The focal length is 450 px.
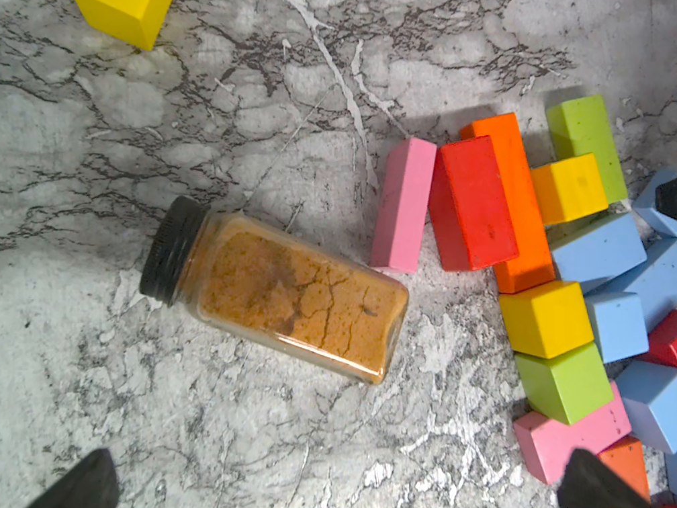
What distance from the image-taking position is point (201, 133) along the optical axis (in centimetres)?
20.9

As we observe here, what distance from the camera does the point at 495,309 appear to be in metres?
0.250

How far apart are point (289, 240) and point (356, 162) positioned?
0.230 feet

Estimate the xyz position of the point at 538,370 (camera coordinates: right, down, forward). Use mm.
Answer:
(101, 54, 235)

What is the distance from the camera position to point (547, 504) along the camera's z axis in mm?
256

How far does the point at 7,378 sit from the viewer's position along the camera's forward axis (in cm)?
18.7

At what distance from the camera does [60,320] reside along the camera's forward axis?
19.2cm

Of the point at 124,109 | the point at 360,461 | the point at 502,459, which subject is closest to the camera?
the point at 124,109

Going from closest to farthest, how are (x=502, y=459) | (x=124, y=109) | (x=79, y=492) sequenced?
(x=79, y=492), (x=124, y=109), (x=502, y=459)

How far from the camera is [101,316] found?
0.646 feet

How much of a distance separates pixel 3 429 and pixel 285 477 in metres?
0.120

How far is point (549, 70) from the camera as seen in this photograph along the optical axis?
0.264m

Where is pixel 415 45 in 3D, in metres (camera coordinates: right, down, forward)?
(0.043, -0.108, 0.240)

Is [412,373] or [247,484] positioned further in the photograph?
[412,373]

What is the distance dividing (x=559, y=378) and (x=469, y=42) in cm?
17.3

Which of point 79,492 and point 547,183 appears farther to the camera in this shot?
point 547,183

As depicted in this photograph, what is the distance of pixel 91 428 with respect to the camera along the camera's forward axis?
0.195 m

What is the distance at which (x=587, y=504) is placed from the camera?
87 mm

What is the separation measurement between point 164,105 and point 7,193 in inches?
2.92

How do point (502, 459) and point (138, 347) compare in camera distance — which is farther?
point (502, 459)

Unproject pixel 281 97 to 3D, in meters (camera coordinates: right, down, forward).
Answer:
(-0.028, -0.074, 0.220)

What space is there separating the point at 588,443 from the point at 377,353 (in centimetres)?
14.0

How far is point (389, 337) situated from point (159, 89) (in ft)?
0.487
